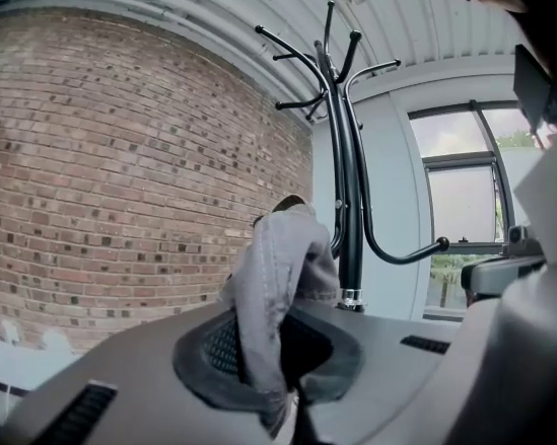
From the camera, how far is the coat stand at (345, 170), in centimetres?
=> Somewhere near 20.9 centimetres.
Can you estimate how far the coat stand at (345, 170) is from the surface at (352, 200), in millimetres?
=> ~44 millimetres
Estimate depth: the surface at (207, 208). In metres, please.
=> I'd estimate 0.844 metres.
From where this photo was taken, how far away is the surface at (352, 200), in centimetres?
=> Estimated at 20.2 centimetres.
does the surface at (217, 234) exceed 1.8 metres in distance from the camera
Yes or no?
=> No
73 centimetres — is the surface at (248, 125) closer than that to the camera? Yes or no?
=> No
